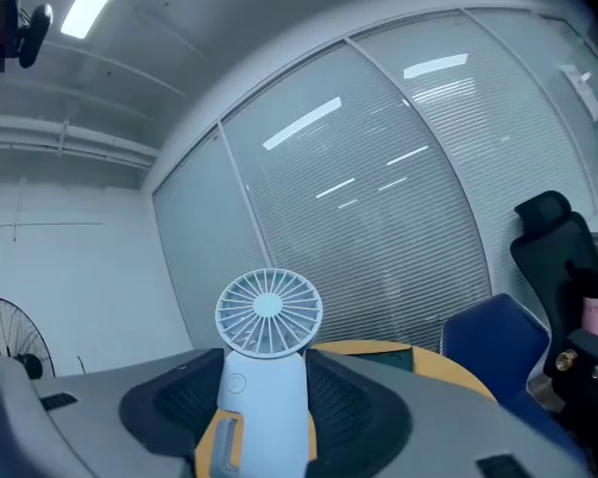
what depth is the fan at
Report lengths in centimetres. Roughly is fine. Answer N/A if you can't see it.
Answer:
7
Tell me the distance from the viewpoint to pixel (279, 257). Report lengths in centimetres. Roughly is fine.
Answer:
106
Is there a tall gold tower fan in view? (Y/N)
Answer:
N
